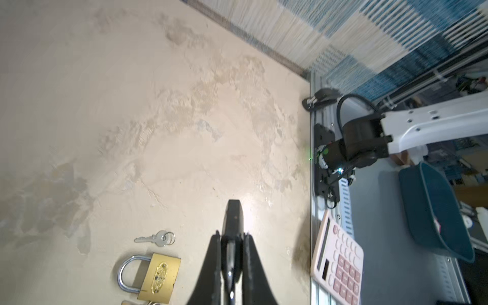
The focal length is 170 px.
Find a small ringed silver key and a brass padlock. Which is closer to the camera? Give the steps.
Small ringed silver key: at (163, 238), depth: about 25.3 cm
Brass padlock: at (156, 289), depth: about 21.8 cm
Compare the depths: 21.8 < 25.3
Closer to the camera: brass padlock
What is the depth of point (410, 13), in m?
0.418
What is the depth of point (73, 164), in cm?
24.1
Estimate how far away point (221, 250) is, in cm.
8.3
